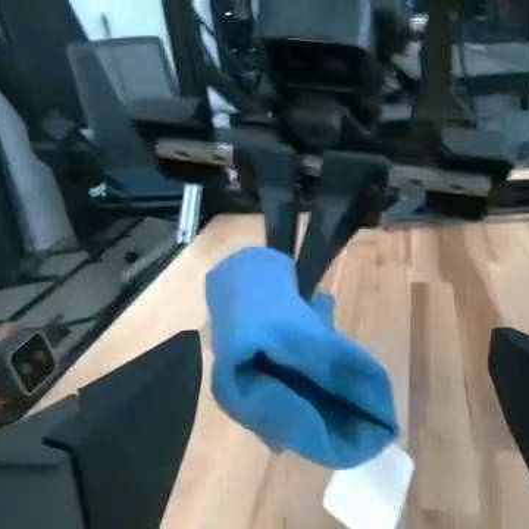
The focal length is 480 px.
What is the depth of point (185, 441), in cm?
9.5
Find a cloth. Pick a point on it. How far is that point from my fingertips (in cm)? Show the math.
Where the fingertips would meet: at (354, 346), depth ≈ 10.9 cm
Cloth: at (301, 387), depth ≈ 15.4 cm
Ahead = object depth - fingertip depth = 15.4 - 10.9 = 4.5 cm
Right of the fingertips ≈ -1.3 cm
Down from the fingertips ≈ 2.1 cm
Total distance = √(ahead² + right² + down²) = √(4.5² + (-1.3)² + 2.1²) = 5.1 cm
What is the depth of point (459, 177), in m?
0.222
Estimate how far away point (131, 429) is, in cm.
7.1
